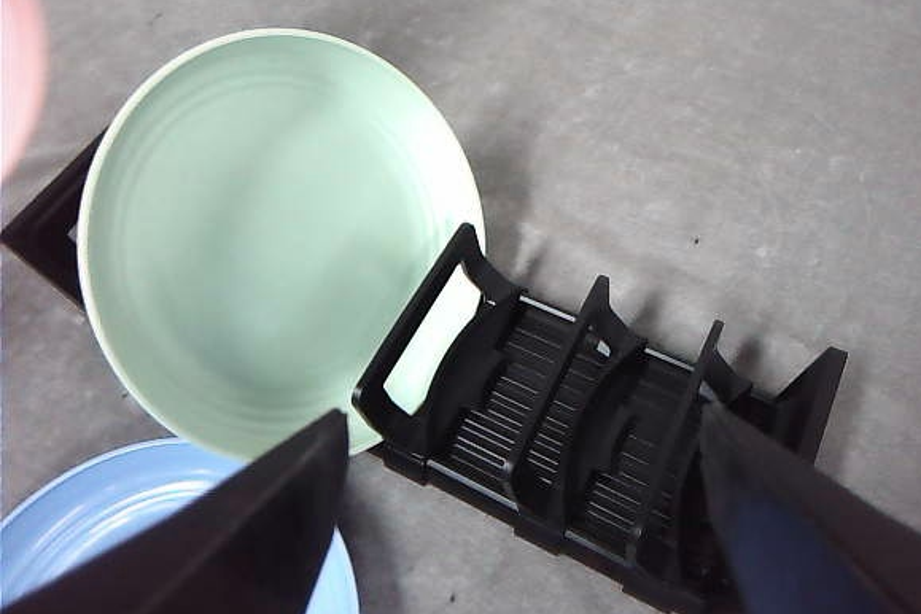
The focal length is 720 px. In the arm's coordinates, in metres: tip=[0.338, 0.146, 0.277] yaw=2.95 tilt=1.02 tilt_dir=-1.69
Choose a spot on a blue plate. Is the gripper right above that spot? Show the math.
Blue plate: pixel (124, 490)
Spot straight below the gripper: below the image
Error right in the image ≈ -0.224 m
Error up in the image ≈ 0.074 m
Image right, in the arm's axes = (cos(yaw), sin(yaw)) = (cos(2.95), sin(2.95)) = (-0.982, 0.190)
Image up, in the arm's axes = (-sin(yaw), cos(yaw)) = (-0.190, -0.982)
Move = error right · image right + error up · image up = -0.224 · (-0.982, 0.190) + 0.074 · (-0.190, -0.982) = (0.206, -0.115) m
Target = tip + move = (0.338, 0.146) + (0.206, -0.115) = (0.544, 0.031) m
Length of the move = √(0.206² + (-0.115)²) = 0.236 m
Lined up (within 0.02 m)? 0.236 ≥ 0.02, so no
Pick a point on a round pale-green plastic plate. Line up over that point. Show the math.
Round pale-green plastic plate: pixel (280, 188)
Spot straight below the gripper: below the image
Error right in the image ≈ -0.133 m
Error up in the image ≈ 0.188 m
Image right, in the arm's axes = (cos(yaw), sin(yaw)) = (cos(2.95), sin(2.95)) = (-0.982, 0.190)
Image up, in the arm's axes = (-sin(yaw), cos(yaw)) = (-0.190, -0.982)
Move = error right · image right + error up · image up = -0.133 · (-0.982, 0.190) + 0.188 · (-0.190, -0.982) = (0.095, -0.210) m
Target = tip + move = (0.338, 0.146) + (0.095, -0.210) = (0.433, -0.064) m
Length of the move = √(0.095² + (-0.210)²) = 0.230 m
Lined up already (within 0.02 m)? 0.230 ≥ 0.02, so no
